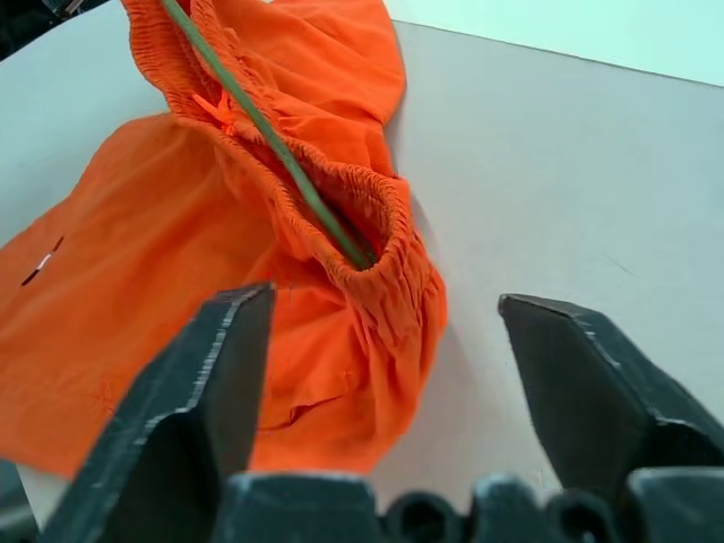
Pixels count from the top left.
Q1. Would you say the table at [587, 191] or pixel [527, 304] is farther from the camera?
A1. The table at [587, 191].

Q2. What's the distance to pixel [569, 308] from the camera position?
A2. Around 8.2 centimetres.

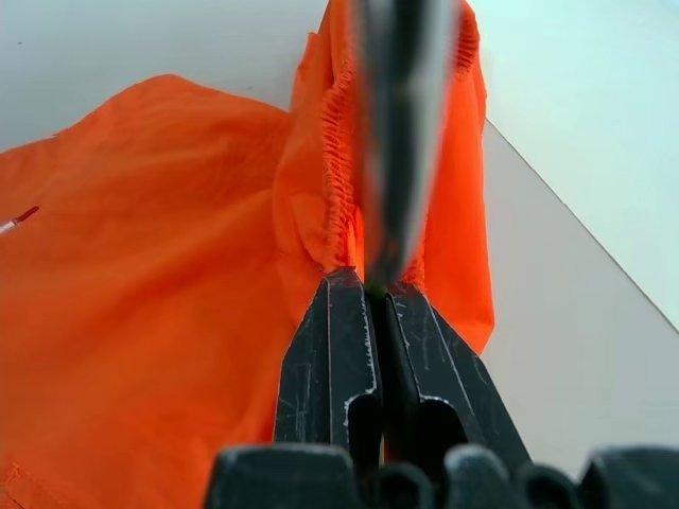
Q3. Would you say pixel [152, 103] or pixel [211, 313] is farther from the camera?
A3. Pixel [152, 103].

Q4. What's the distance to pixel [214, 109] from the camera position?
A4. Around 22.2 centimetres.

